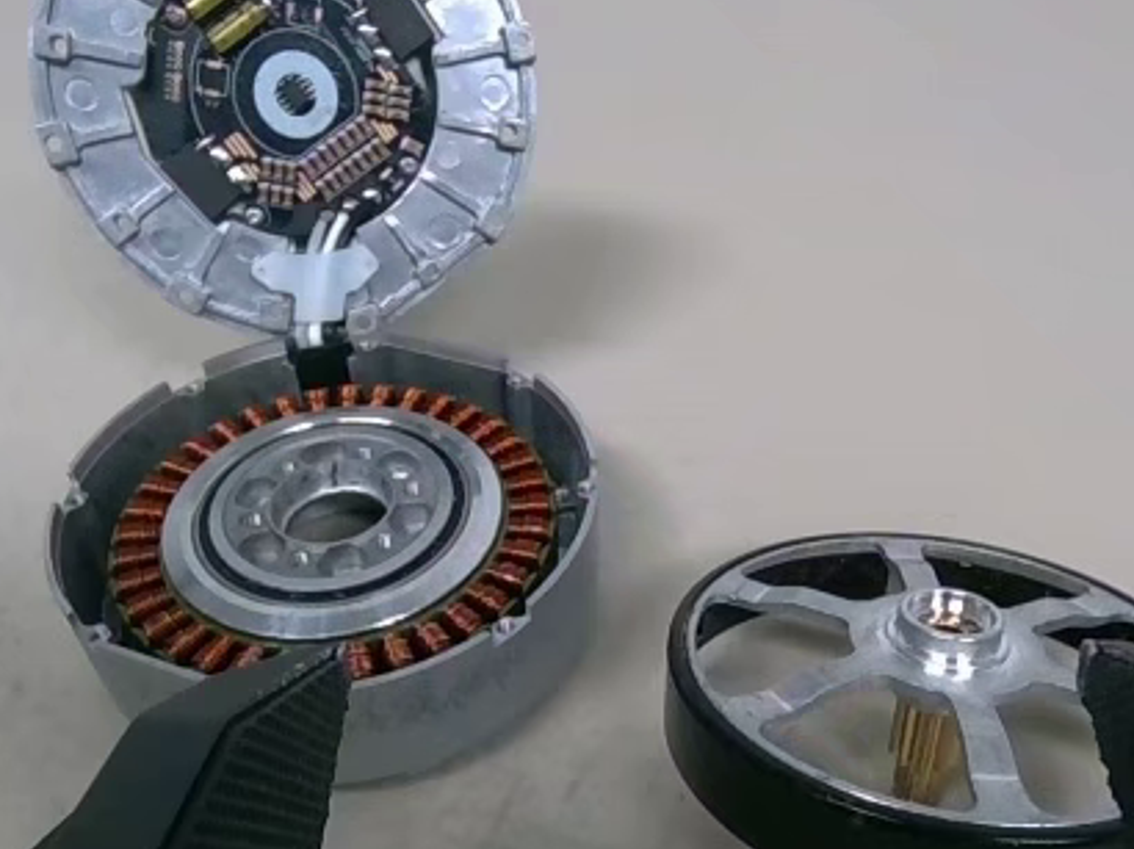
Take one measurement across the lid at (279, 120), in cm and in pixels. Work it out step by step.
Physical span ~ 9.1 cm
Edge pixels: (37, 120), (532, 120)
Apparent span = 532 - 37 = 495 px
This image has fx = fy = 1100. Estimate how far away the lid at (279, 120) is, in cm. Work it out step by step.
Depth = focal length * physical span / apparent span = 1100 * 9.1 / 495 = 20.2 cm
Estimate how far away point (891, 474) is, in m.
0.232
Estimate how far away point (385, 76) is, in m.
0.212
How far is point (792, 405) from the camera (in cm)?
24.8
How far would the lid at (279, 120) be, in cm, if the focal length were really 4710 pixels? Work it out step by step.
Depth = focal length * physical span / apparent span = 4710 * 9.1 / 495 = 86.6 cm
